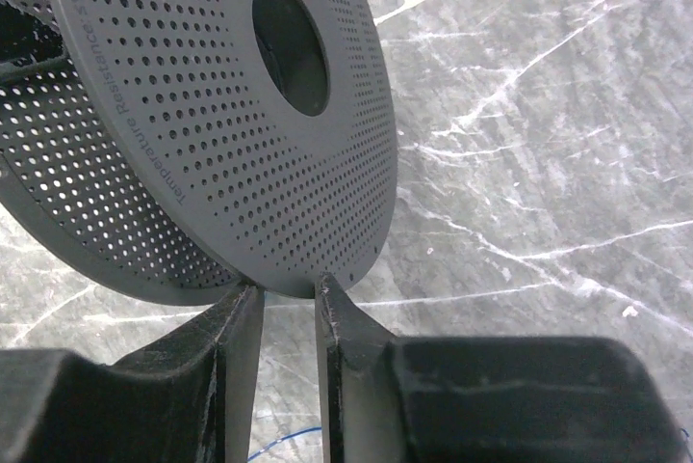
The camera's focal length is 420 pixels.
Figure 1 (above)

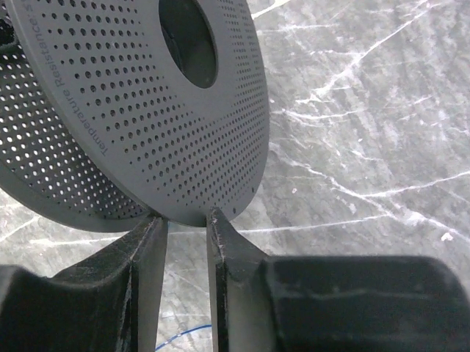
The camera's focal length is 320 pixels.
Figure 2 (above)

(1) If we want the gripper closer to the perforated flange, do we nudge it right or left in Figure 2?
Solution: left
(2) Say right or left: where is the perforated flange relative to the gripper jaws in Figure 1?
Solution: left
